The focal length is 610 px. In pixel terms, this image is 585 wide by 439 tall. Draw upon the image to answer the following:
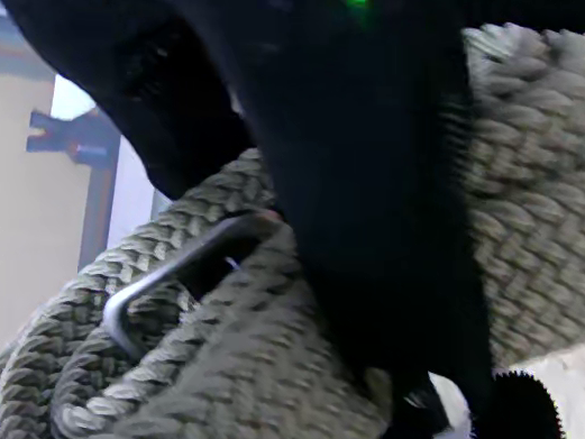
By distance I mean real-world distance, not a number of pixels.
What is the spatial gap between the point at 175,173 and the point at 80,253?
0.288 m

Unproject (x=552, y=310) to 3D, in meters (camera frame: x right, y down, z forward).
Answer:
(0.044, 0.016, 0.108)

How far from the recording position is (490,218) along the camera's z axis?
10.2cm

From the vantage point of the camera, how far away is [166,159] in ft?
0.411

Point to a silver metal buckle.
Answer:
(176,270)

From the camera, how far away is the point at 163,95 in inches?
4.39

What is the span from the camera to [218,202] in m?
0.114

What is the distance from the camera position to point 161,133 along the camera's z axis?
11.9 cm

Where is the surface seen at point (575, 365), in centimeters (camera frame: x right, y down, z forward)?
(15.8, 8.3, 35.6)

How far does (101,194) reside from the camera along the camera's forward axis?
0.399 metres

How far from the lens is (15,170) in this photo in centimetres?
39.0

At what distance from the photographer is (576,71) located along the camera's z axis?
109mm
